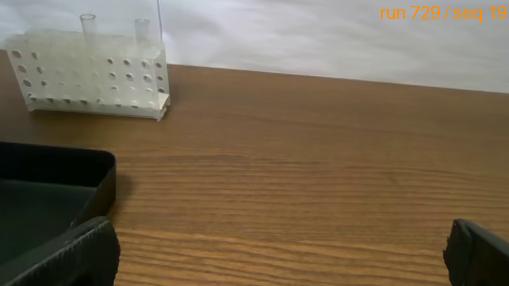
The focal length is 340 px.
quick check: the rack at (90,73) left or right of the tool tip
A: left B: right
A
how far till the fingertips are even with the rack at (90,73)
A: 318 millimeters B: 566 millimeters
A
